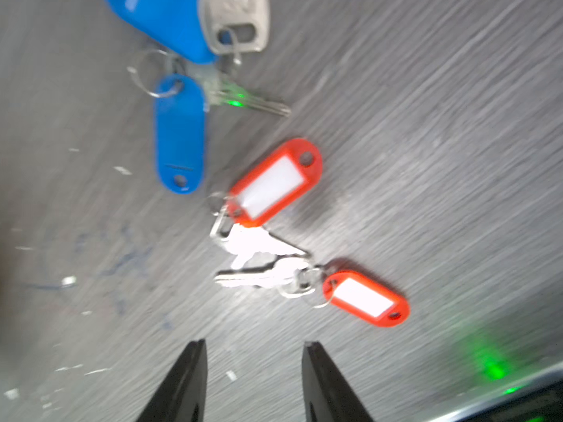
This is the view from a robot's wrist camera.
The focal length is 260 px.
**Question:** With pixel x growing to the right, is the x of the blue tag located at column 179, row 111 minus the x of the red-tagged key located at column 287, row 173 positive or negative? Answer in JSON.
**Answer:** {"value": "negative"}

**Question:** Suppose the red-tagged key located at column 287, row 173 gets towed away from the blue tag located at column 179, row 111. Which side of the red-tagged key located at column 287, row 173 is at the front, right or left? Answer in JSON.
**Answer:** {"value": "right"}

